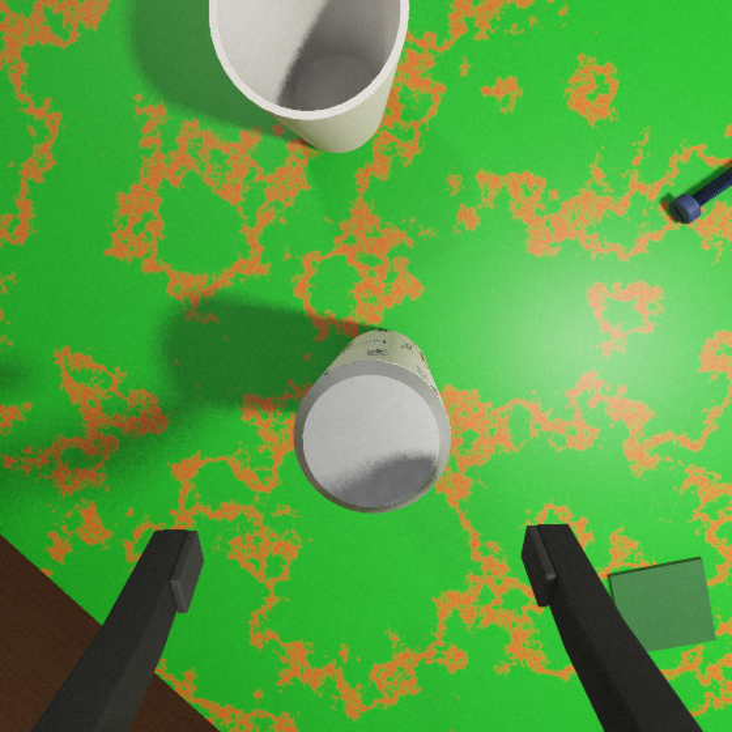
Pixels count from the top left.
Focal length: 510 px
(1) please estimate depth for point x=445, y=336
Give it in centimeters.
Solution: Close to 29.3 cm.
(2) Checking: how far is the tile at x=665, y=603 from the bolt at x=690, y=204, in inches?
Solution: Looks like 9.1 in.
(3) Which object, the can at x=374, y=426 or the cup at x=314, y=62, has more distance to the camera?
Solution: The cup, by depth.
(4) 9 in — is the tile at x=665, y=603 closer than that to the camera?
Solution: No
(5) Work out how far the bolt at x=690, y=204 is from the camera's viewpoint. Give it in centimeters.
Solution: 26.0 cm from the camera.
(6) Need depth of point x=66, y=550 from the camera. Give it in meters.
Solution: 0.329 m or so.
